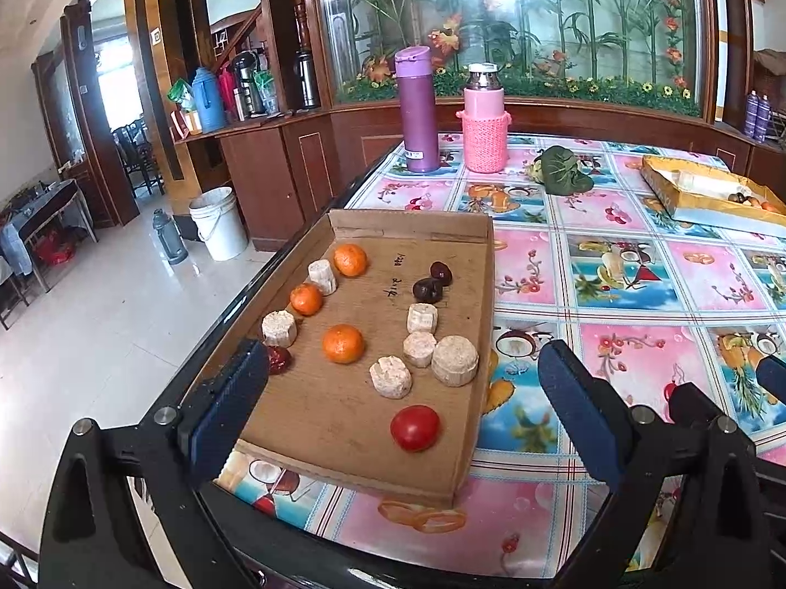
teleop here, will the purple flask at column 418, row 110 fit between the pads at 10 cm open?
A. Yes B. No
A
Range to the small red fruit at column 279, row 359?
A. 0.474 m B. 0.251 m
B
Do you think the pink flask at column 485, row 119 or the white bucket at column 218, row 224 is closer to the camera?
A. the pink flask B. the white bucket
A
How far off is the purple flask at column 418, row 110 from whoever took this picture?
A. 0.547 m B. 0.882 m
A
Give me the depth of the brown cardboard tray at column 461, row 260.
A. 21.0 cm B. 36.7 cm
B
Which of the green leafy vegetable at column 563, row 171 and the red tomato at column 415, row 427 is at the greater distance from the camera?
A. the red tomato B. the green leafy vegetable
B
